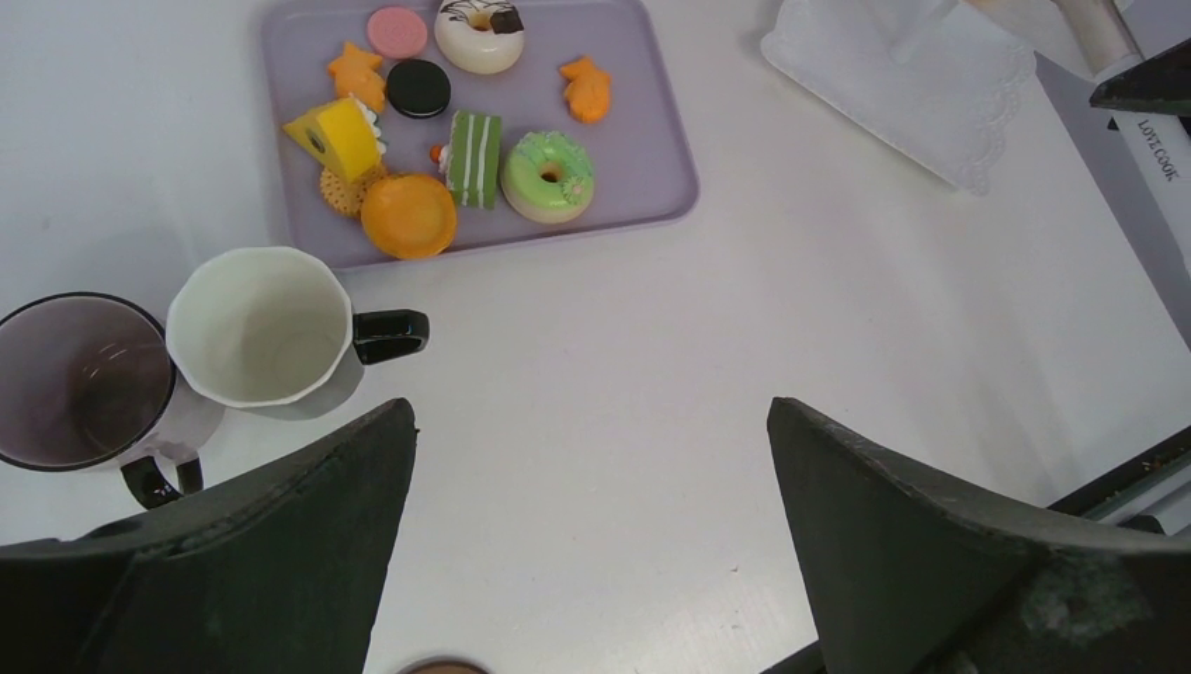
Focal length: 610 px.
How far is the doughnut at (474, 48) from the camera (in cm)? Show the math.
True span ≈ 6.5 cm
Opposite edges: (436, 37), (523, 37)
Span in pixels = 523 - 436 = 87 px
Depth = focal length × true span / span in pixels = 610 × 6.5 / 87 = 45.6 cm
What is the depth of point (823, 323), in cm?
49.1
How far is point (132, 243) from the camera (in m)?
0.393
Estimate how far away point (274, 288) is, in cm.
32.7
